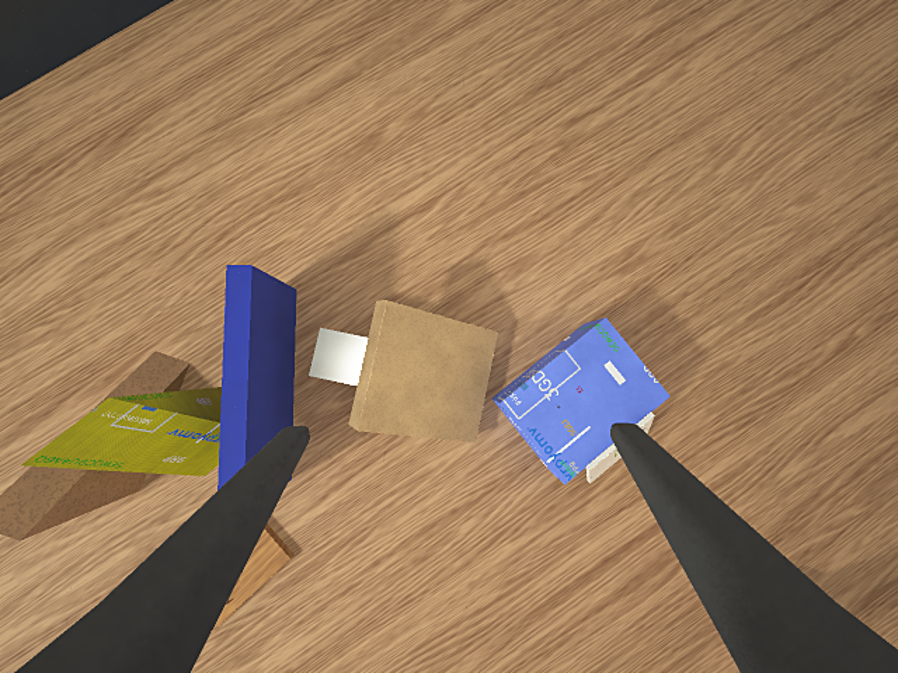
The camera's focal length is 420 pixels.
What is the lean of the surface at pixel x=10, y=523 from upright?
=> 48 degrees
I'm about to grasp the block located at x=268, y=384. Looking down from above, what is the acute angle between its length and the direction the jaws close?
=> 89 degrees
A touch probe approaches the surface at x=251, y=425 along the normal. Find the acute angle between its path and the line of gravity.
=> 88 degrees
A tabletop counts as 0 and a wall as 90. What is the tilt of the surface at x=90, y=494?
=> 90 degrees
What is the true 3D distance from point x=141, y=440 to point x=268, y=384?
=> 0.107 metres
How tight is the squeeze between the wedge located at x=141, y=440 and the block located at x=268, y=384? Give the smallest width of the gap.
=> 0.013 metres
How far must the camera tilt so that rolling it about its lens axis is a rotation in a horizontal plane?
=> 4 degrees
